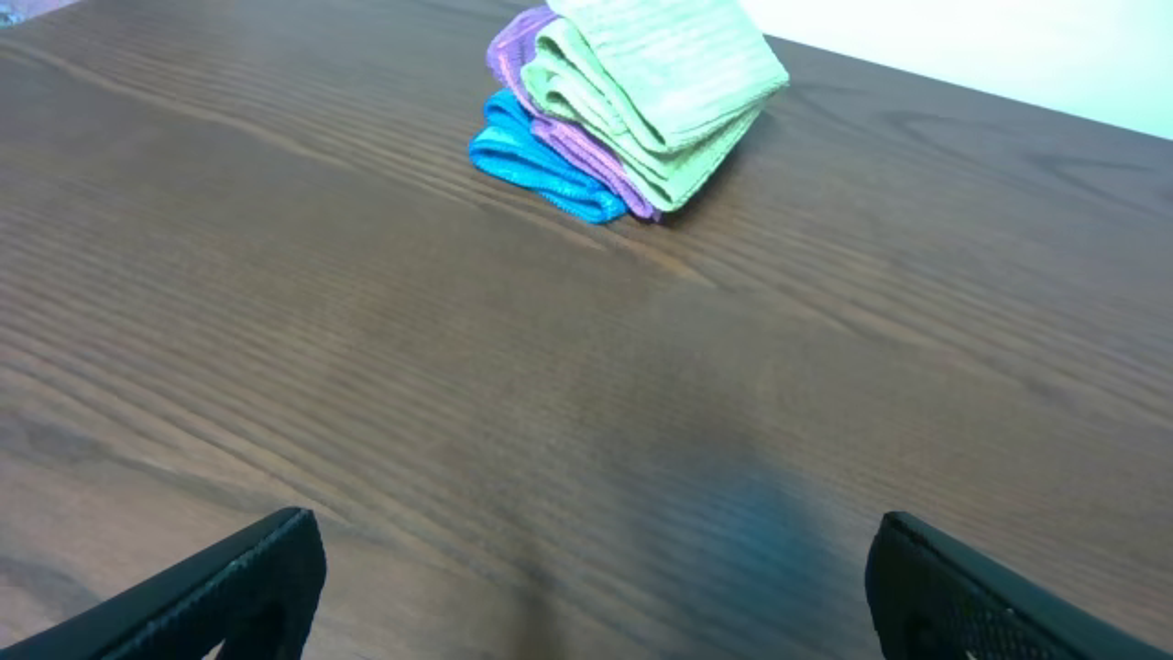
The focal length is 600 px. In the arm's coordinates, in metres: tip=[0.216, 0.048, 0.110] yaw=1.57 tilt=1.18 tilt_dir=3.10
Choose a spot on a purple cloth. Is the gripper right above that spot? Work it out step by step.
Purple cloth: at (510, 54)
Spot straight below the gripper: below the image
Error right in the image: about -0.038 m
Error up in the image: about 0.281 m
Image right, in the arm's axes = (cos(yaw), sin(yaw)) = (cos(1.57), sin(1.57)) = (0.001, 1.000)
Image up, in the arm's axes = (-sin(yaw), cos(yaw)) = (-1.000, 0.001)
Move = error right * image right + error up * image up = -0.038 * (0.001, 1.000) + 0.281 * (-1.000, 0.001) = (-0.281, -0.038) m
Target = tip + move = (0.216, 0.048) + (-0.281, -0.038) = (-0.065, 0.010) m
Distance to move = sqrt((-0.281)^2 + (-0.038)^2) = 0.284 m
Lined up (within 0.02 m)? 0.284 >= 0.02, so no
